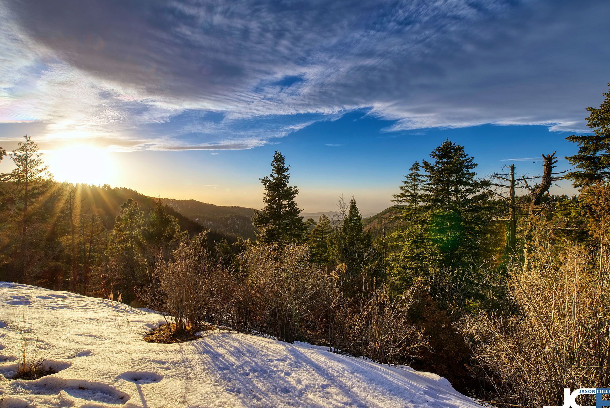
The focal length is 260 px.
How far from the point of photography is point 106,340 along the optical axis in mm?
3673

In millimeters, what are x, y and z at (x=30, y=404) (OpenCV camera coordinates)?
(-2240, 1635, 2059)

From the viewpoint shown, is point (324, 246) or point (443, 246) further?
point (324, 246)

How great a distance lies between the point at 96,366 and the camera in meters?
2.76

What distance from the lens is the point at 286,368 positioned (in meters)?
3.15

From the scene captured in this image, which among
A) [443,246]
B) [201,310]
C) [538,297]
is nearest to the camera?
[538,297]

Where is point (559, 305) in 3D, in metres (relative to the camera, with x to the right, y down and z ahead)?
(2.81, 1.12, 2.92)

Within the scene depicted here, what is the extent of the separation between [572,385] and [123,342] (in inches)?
213

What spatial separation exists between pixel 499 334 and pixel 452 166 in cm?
1717

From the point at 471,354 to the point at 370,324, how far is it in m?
8.17

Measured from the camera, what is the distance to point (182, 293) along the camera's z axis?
4.52 meters

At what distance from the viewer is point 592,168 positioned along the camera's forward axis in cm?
1368

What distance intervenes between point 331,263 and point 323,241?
5.76 metres

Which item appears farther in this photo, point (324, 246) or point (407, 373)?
point (324, 246)

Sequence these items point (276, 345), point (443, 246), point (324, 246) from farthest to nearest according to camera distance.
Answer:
point (324, 246) > point (443, 246) > point (276, 345)

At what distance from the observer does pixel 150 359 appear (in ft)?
10.1

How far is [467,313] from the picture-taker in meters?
12.3

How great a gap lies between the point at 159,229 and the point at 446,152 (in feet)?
77.1

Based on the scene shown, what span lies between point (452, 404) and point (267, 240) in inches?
768

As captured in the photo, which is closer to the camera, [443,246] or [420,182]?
[443,246]

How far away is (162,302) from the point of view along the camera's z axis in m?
5.92

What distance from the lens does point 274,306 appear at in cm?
546

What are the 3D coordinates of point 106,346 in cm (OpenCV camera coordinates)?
(-266, 190, 340)
